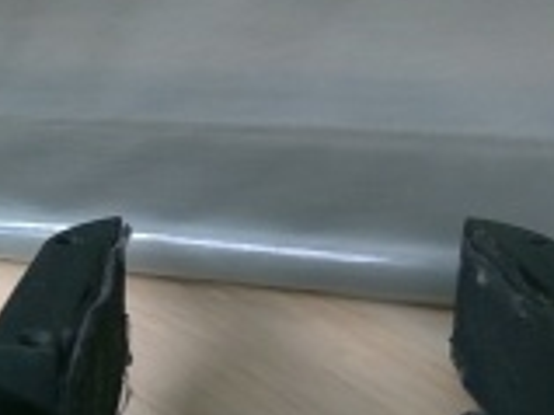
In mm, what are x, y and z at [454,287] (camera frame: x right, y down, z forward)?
(24, 11, 104)

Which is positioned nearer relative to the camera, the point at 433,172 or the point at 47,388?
the point at 47,388

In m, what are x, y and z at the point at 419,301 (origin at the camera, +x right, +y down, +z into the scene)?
(0.020, 0.013, 0.109)

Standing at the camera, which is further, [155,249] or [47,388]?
[155,249]

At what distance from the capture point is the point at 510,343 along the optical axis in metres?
0.081

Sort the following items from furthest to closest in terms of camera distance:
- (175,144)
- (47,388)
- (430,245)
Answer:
(175,144), (430,245), (47,388)

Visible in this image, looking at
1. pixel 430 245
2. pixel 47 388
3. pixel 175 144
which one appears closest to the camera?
pixel 47 388

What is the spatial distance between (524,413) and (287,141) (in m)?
0.059

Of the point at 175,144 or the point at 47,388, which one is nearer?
the point at 47,388

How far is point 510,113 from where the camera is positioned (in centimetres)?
11.5

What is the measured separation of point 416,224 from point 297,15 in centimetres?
5.3

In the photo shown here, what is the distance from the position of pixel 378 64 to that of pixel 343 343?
46mm

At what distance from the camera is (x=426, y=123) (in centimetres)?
11.7

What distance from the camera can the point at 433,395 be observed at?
0.366 feet

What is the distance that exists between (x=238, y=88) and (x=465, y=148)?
0.041m

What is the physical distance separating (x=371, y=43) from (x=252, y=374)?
0.059 meters

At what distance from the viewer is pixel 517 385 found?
0.080 meters

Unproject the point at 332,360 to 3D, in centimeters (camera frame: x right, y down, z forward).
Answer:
(0.8, 2.3, 11.6)

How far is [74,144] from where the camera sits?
133 millimetres

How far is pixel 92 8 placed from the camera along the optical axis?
156 millimetres

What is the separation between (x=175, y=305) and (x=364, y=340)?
2.9 centimetres

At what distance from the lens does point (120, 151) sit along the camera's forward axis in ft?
0.423

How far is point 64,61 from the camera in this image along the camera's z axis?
0.488ft
